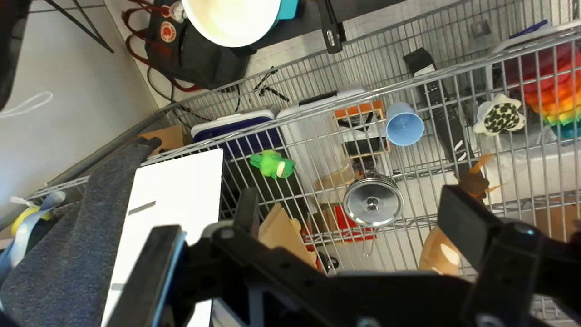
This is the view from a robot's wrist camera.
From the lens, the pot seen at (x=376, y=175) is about 22.3 in away.
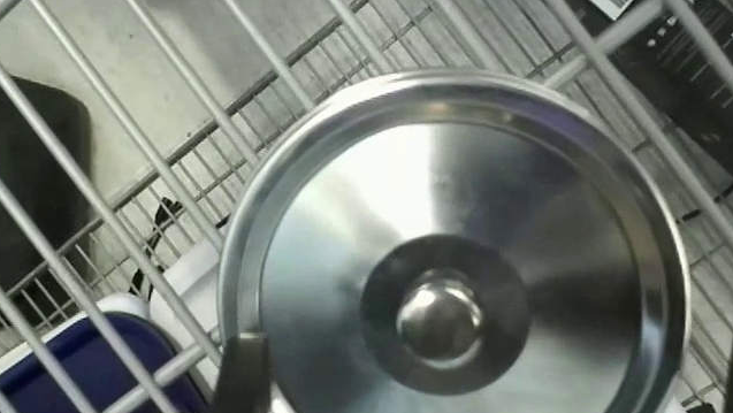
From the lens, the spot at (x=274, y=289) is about 7.7 in away.
